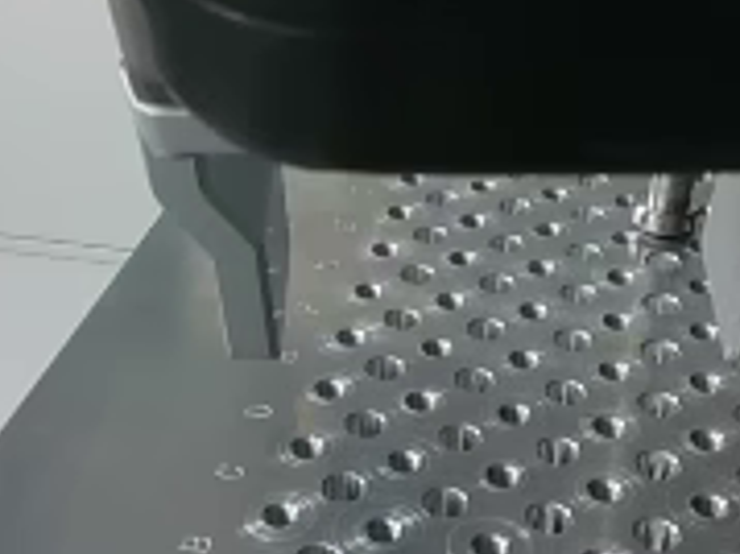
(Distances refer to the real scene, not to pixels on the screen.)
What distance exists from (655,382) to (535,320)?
3.4 centimetres

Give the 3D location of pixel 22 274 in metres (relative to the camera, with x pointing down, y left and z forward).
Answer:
(-0.003, 0.423, 1.547)

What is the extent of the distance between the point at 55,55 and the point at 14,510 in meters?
1.267

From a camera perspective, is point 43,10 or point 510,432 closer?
point 510,432

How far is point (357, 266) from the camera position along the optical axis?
0.315 m

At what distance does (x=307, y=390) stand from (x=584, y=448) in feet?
0.198

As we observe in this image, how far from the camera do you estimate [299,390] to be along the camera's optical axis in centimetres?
27.1

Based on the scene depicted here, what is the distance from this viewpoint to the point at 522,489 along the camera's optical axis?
245mm

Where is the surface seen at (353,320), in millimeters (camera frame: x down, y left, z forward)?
(10, 4, 294)

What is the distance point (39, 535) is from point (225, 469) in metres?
0.037

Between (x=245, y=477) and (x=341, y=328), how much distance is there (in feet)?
0.179

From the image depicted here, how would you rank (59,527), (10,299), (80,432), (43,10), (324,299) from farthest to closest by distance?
1. (10,299)
2. (43,10)
3. (324,299)
4. (80,432)
5. (59,527)

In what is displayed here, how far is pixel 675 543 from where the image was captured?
23.2 cm

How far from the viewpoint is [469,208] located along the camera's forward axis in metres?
0.340

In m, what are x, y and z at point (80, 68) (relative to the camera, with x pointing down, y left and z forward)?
(-0.238, 0.329, 1.440)

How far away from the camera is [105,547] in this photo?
23.1cm

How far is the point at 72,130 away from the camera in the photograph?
1.485 metres

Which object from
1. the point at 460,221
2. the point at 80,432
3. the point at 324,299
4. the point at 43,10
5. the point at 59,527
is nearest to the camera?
the point at 59,527

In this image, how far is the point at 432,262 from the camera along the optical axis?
0.316 metres

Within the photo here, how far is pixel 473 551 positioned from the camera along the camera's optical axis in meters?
0.230

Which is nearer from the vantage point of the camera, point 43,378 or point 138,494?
point 138,494

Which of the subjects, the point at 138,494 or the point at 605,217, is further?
the point at 605,217

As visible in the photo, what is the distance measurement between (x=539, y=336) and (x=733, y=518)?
67 mm
